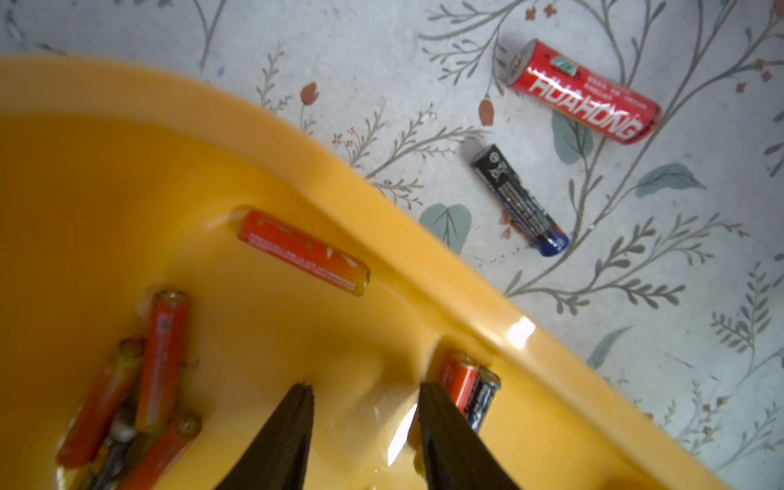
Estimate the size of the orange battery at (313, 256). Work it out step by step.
Real span ≈ 4.3 cm
Opposite edges: (242, 221), (367, 283)
Apparent span = √((367 − 242)² + (283 − 221)²) = 140 px
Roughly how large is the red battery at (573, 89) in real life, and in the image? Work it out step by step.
Real span ≈ 5.0 cm
Opposite edges: (514, 58), (651, 131)
Apparent span = √((651 − 514)² + (131 − 58)²) = 155 px
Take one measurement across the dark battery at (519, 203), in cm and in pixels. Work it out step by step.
Real span ≈ 4.2 cm
Opposite edges: (480, 152), (559, 253)
Apparent span = √((559 − 480)² + (253 − 152)²) = 128 px
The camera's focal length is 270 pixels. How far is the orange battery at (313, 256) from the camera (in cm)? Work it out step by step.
Depth = focal length × real span ÷ apparent span = 270 × 4.3 ÷ 140 = 8.3 cm
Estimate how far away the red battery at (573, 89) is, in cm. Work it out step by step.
Depth = focal length × real span ÷ apparent span = 270 × 5.0 ÷ 155 = 8.7 cm
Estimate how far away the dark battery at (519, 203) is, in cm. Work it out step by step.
Depth = focal length × real span ÷ apparent span = 270 × 4.2 ÷ 128 = 8.9 cm
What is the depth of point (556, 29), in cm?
8.9
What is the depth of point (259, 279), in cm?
9.1
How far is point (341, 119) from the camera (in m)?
0.088
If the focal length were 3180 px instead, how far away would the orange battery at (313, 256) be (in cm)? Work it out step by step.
Depth = focal length × real span ÷ apparent span = 3180 × 4.3 ÷ 140 = 97.7 cm
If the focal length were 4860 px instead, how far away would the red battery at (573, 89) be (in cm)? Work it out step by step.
Depth = focal length × real span ÷ apparent span = 4860 × 5.0 ÷ 155 = 156.8 cm
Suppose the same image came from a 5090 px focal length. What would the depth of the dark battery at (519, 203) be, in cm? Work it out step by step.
Depth = focal length × real span ÷ apparent span = 5090 × 4.2 ÷ 128 = 167.0 cm
